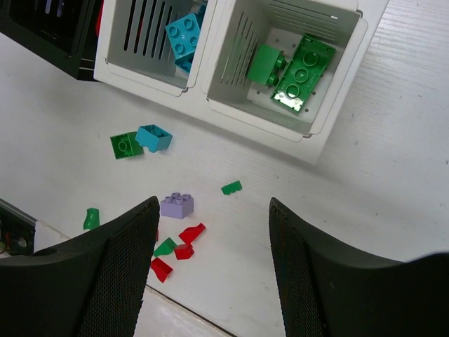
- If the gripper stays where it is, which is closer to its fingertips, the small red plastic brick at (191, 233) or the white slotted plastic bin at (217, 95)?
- The white slotted plastic bin.
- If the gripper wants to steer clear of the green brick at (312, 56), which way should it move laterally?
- Left.
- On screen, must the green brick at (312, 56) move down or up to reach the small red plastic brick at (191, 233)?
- Down.
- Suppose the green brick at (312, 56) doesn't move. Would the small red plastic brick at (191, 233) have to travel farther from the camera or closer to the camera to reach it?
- Closer.
